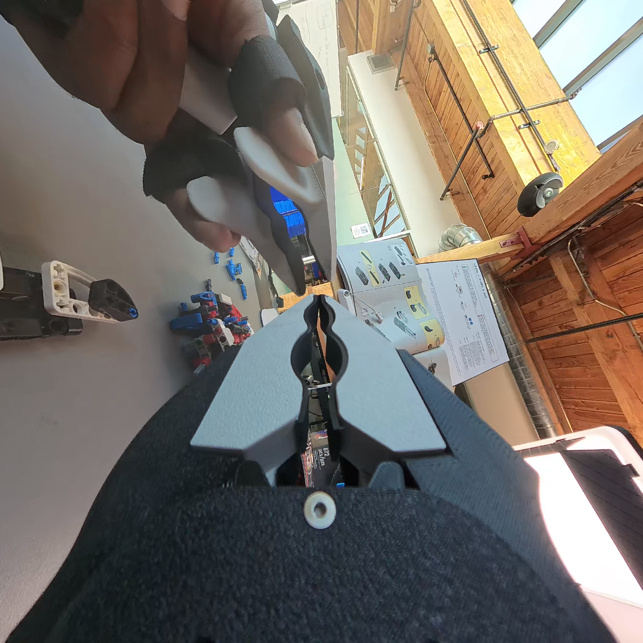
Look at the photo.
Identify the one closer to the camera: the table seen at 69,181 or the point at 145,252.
The table seen at 69,181, it seems.
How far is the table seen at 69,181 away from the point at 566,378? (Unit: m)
4.571 m or so.
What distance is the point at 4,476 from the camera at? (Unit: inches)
Depth: 3.6 in.
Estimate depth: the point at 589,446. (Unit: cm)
Its depth is about 37.6 cm.
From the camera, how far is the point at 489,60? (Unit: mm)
Maybe 3316 mm.
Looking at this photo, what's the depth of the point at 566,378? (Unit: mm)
It's about 3341 mm away.
